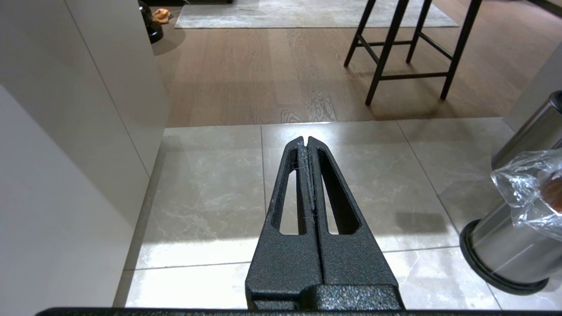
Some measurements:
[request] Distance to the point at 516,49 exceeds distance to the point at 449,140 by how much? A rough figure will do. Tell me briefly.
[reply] Around 2 ft deeper.
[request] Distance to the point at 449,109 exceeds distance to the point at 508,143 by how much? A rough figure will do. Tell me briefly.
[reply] Around 1 ft deeper.
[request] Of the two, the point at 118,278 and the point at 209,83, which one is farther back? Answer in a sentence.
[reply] The point at 209,83 sits farther back.
